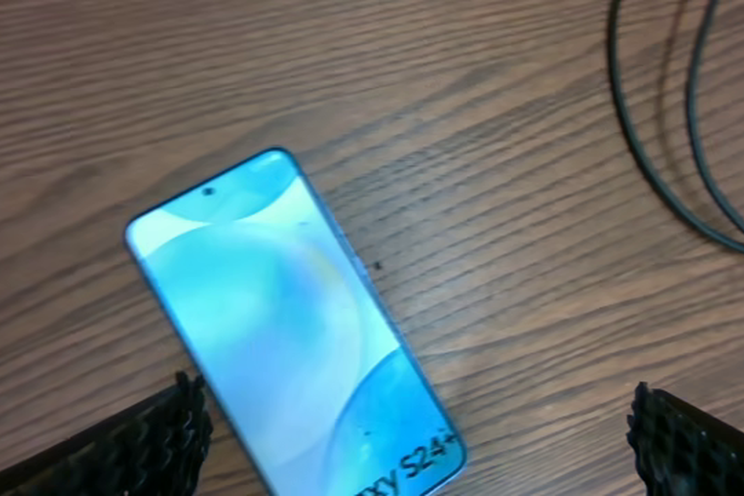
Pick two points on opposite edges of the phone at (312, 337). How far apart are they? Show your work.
Real size ≈ 7.4 cm
Edges: (215, 394), (378, 299)
Size in the image = √((378 - 215)² + (394 - 299)²) = 189 px
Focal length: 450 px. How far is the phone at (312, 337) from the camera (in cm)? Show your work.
Distance from the camera = focal length × real size / size in the image = 450 × 7.4 / 189 = 17.6 cm
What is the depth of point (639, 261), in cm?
21.9
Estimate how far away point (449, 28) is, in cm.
22.0
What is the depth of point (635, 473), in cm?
20.4
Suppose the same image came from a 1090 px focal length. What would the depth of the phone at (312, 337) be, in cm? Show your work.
Distance from the camera = focal length × real size / size in the image = 1090 × 7.4 / 189 = 42.7 cm
